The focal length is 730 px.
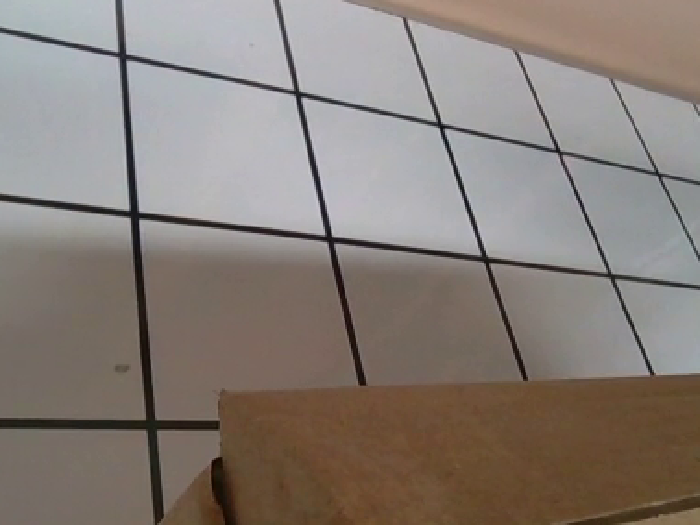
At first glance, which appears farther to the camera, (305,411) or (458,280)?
(458,280)

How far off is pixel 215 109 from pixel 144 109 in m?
0.04

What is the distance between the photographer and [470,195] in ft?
1.47

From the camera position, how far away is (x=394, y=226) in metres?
0.40

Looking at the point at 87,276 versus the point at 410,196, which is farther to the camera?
the point at 410,196

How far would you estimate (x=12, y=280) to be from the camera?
0.28 metres

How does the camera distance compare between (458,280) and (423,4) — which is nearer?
(458,280)

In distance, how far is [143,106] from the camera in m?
0.36

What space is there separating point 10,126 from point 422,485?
28.3 centimetres

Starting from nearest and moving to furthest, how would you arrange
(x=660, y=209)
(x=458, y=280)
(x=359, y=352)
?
(x=359, y=352) → (x=458, y=280) → (x=660, y=209)

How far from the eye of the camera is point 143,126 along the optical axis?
35.3 cm

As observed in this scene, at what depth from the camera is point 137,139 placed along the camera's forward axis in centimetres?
34.7

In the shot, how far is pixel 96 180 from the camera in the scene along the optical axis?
32.2 cm

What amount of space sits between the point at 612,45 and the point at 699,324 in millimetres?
267

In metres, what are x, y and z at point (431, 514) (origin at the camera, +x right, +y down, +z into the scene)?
(0.010, 0.032, 0.092)

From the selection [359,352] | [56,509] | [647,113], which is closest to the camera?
[56,509]

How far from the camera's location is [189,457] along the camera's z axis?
0.887ft

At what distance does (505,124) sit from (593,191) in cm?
7.5

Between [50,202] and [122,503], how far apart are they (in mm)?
133

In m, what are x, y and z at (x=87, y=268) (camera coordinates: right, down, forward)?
(-0.109, 0.002, 0.295)

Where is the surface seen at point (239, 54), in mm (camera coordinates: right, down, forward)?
(-63, -116, 418)

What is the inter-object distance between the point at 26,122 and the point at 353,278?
0.17 meters

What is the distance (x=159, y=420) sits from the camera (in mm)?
273
